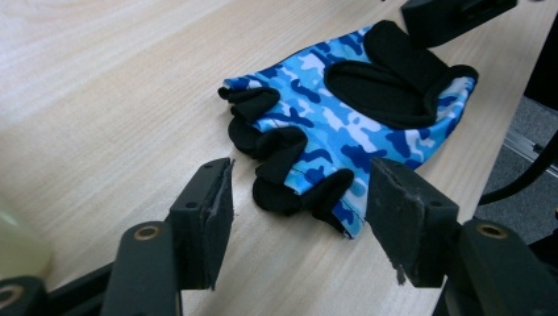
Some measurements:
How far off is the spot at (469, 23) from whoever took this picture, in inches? About 4.8 in
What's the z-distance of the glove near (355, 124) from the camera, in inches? About 4.9 in
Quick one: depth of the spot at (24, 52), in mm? About 144 mm
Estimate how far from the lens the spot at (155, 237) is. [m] About 0.061 m
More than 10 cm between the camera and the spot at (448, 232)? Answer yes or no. No
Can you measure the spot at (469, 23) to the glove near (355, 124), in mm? About 66 mm
